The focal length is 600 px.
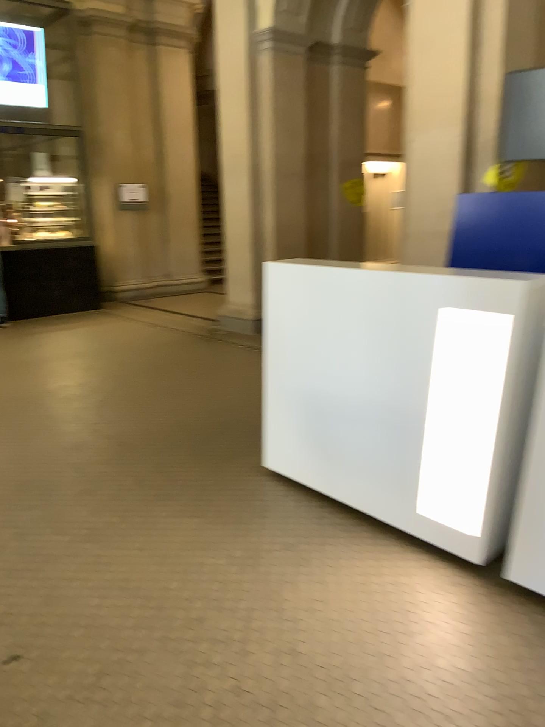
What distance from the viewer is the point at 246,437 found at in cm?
384

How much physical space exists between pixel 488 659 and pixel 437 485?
696mm

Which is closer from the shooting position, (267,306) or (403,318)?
(403,318)

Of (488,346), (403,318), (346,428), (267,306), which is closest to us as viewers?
(488,346)

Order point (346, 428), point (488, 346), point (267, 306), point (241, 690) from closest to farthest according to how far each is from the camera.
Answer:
point (241, 690) < point (488, 346) < point (346, 428) < point (267, 306)

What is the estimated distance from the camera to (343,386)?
2.72 m

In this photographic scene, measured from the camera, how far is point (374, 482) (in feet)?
8.95

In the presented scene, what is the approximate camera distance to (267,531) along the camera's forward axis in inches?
107

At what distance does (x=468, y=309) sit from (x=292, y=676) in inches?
53.4

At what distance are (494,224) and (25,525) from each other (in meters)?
3.11

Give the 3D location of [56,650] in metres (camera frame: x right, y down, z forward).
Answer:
(-0.72, 0.96, 2.02)

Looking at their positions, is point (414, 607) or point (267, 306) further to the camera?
point (267, 306)

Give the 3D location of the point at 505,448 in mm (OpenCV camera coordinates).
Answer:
(851, 321, 2223)

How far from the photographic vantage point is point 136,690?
184cm

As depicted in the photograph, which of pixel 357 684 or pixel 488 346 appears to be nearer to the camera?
pixel 357 684

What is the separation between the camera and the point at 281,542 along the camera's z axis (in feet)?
8.63

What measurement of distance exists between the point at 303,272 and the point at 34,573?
170 centimetres

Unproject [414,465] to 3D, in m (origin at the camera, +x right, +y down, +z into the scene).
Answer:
(0.59, 0.43, 2.52)

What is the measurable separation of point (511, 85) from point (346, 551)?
306 cm

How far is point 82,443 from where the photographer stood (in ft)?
12.5

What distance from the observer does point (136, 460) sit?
3.52 metres

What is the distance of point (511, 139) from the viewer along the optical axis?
381 cm

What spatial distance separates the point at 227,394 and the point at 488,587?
2.74 metres
